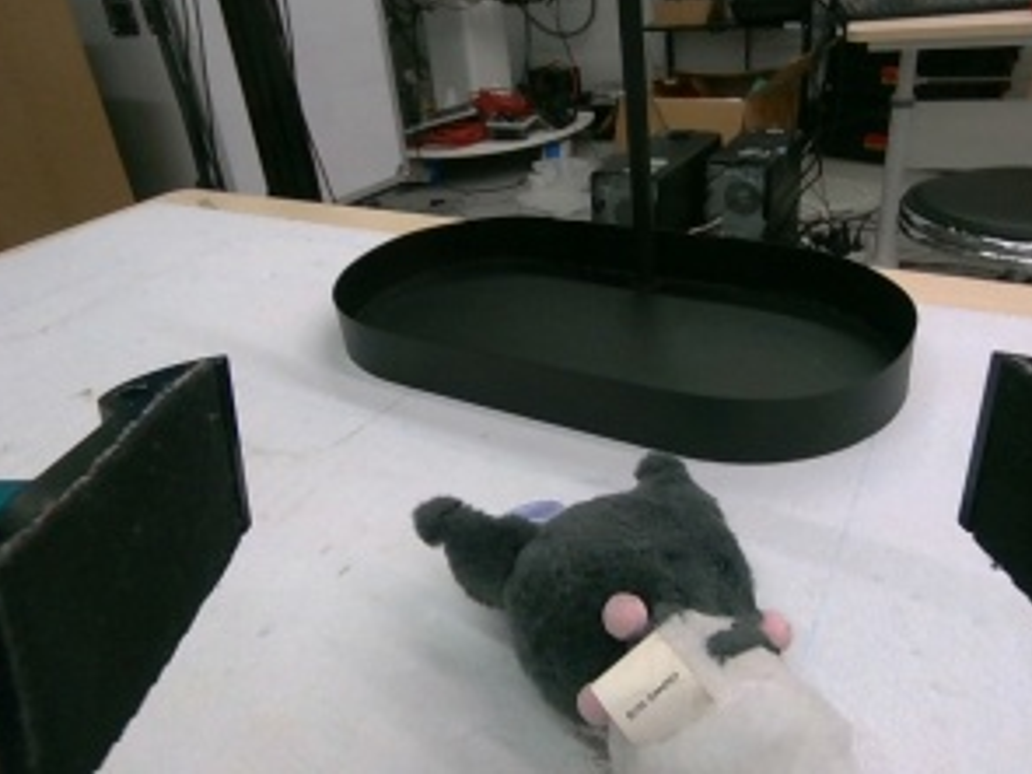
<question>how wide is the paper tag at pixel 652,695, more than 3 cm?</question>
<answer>nope</answer>
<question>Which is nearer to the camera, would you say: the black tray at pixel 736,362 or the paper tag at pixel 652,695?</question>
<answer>the paper tag</answer>
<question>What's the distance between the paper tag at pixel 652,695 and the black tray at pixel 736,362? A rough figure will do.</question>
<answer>approximately 24 cm</answer>
